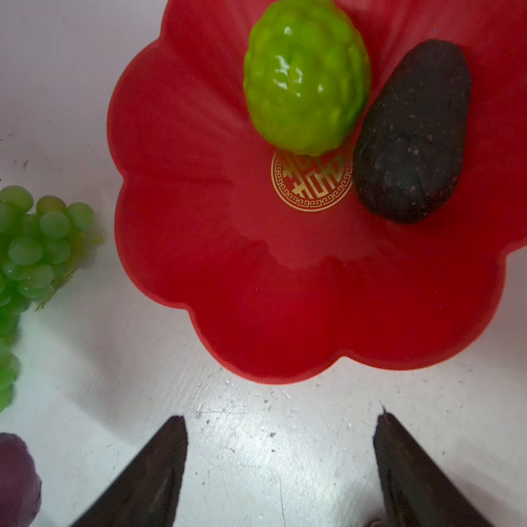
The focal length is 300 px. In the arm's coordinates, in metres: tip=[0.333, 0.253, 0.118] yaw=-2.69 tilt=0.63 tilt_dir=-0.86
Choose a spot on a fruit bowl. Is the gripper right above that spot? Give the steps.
Fruit bowl: pixel (252, 242)
Spot straight below the gripper: (315, 368)
Offset right in the picture ≈ -0.044 m
Offset up in the picture ≈ 0.080 m
Picture right, in the arm's axes = (cos(yaw), sin(yaw)) = (cos(-2.69), sin(-2.69)) = (-0.900, -0.436)
Picture up, in the arm's axes = (-sin(yaw), cos(yaw)) = (0.436, -0.900)
Move = offset right × picture right + offset up × picture up = -0.044 × (-0.900, -0.436) + 0.080 × (0.436, -0.900) = (0.074, -0.053) m
Target = tip + move = (0.333, 0.253) + (0.074, -0.053) = (0.407, 0.200) m
Length of the move = √(0.074² + (-0.053)²) = 0.091 m
Lined up (within 0.02 m)? 0.091 ≥ 0.02, so no
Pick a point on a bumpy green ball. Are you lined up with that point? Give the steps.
Bumpy green ball: pixel (308, 64)
Spot straight below the gripper: (315, 368)
Offset right in the picture ≈ 0.003 m
Offset up in the picture ≈ 0.155 m
Picture right, in the arm's axes = (cos(yaw), sin(yaw)) = (cos(-2.69), sin(-2.69)) = (-0.900, -0.436)
Picture up, in the arm's axes = (-sin(yaw), cos(yaw)) = (0.436, -0.900)
Move = offset right × picture right + offset up × picture up = 0.003 × (-0.900, -0.436) + 0.155 × (0.436, -0.900) = (0.065, -0.141) m
Target = tip + move = (0.333, 0.253) + (0.065, -0.141) = (0.398, 0.112) m
Length of the move = √(0.065² + (-0.141)²) = 0.155 m
Lined up (within 0.02 m)? 0.155 ≥ 0.02, so no
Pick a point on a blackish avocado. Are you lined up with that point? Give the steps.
Blackish avocado: pixel (410, 147)
Spot straight below the gripper: (315, 368)
Offset right in the picture ≈ 0.054 m
Offset up in the picture ≈ 0.111 m
Picture right, in the arm's axes = (cos(yaw), sin(yaw)) = (cos(-2.69), sin(-2.69)) = (-0.900, -0.436)
Picture up, in the arm's axes = (-sin(yaw), cos(yaw)) = (0.436, -0.900)
Move = offset right × picture right + offset up × picture up = 0.054 × (-0.900, -0.436) + 0.111 × (0.436, -0.900) = (0.000, -0.123) m
Target = tip + move = (0.333, 0.253) + (0.000, -0.123) = (0.333, 0.130) m
Length of the move = √(0.000² + (-0.123)²) = 0.123 m
Lined up (within 0.02 m)? 0.123 ≥ 0.02, so no
